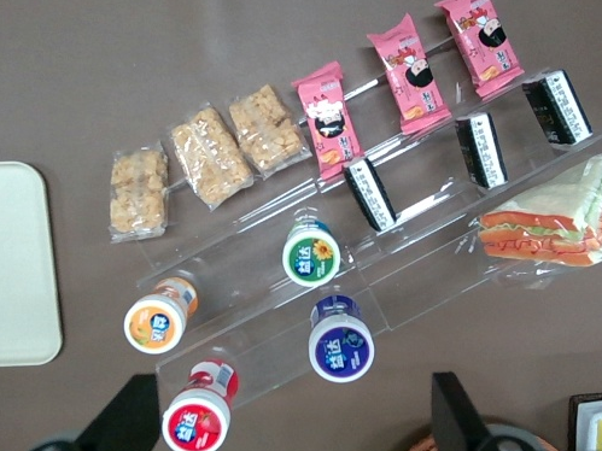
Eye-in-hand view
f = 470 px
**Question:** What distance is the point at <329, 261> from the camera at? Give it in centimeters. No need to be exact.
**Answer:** ~44 centimeters

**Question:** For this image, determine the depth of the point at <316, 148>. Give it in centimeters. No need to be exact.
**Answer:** ~53 centimeters

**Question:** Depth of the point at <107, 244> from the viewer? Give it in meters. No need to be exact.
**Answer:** ~0.62 meters

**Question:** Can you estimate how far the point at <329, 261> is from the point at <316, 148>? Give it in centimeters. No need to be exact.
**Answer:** ~15 centimeters

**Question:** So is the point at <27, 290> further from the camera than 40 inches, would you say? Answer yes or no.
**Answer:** no

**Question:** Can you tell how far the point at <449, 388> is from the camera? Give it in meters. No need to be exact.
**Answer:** ~0.12 meters

